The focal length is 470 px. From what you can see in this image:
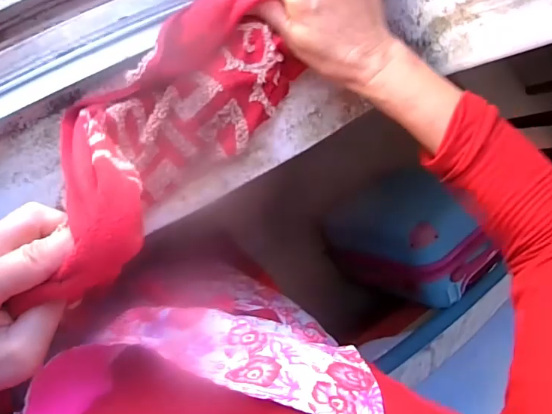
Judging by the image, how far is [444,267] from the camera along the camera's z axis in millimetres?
983

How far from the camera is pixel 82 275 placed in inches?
7.91

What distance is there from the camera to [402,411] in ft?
0.756

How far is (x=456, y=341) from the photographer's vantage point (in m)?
1.017

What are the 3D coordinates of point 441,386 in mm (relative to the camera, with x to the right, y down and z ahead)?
(420, 449, 1040)

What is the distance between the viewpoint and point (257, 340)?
273 millimetres

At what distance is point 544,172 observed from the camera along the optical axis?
12.12 inches

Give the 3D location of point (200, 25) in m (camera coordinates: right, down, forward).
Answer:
(-0.054, -0.132, 0.318)

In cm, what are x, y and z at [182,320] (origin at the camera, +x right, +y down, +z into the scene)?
(-6.3, 8.0, 31.2)

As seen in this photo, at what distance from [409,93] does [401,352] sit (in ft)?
2.701

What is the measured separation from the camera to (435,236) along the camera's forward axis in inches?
38.73

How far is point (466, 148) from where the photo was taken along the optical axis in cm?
31.6

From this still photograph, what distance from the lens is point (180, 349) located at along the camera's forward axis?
0.904 feet
